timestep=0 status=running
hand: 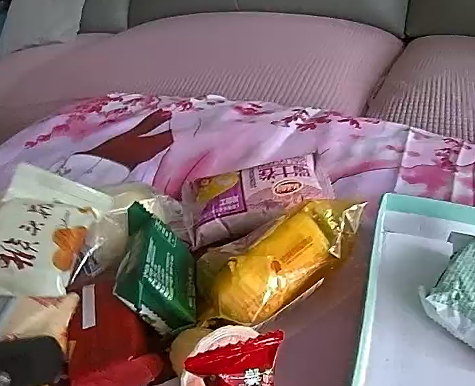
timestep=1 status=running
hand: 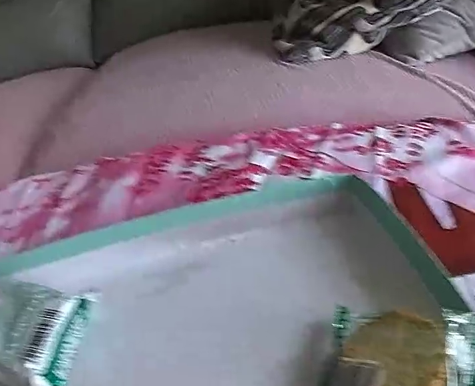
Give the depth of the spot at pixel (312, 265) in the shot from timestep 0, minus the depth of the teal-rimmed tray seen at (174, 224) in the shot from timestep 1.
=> -5.8cm.
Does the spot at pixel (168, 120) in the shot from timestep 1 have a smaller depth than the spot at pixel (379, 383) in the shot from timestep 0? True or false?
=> False.
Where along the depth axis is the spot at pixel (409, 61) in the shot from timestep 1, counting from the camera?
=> ~51.4cm.
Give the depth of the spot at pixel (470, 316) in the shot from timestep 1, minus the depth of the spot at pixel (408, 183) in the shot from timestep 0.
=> -14.2cm.
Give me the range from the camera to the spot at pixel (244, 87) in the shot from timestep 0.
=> ~53.9cm.
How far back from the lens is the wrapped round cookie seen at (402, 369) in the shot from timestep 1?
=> ~15.0cm.
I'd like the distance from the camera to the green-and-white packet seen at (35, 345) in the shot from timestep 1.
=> ~18.3cm.
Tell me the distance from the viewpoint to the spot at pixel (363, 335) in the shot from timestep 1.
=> ~17.3cm.
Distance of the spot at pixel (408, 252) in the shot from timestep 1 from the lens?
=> ~22.1cm.
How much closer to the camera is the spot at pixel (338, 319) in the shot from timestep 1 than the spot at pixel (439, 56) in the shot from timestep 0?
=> 40.9cm.
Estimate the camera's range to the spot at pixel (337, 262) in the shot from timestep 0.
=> ~21.4cm.
